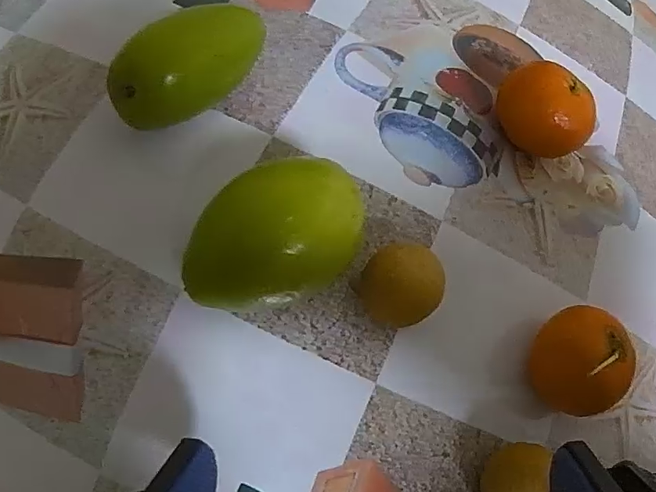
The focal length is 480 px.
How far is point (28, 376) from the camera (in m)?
0.116
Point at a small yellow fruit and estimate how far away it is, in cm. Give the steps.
Position in the image: (400, 287)
Endpoints: (363, 303), (441, 264)
Apparent size = √((441 - 363)² + (303 - 264)²) = 87 px
Physical size ≈ 2.5 cm
Depth = focal length · physical size / apparent size = 480 · 2.5 / 87 = 13.8 cm
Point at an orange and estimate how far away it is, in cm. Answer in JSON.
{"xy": [548, 114], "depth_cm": 15.6}
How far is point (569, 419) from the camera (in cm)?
16.4
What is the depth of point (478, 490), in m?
0.148
